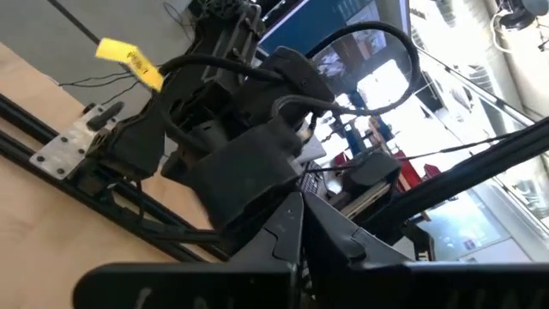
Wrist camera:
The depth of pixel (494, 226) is 420.7 cm.
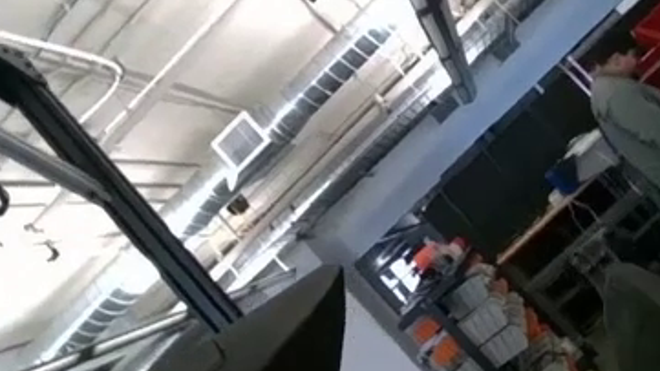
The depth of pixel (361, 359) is 468.1 cm.
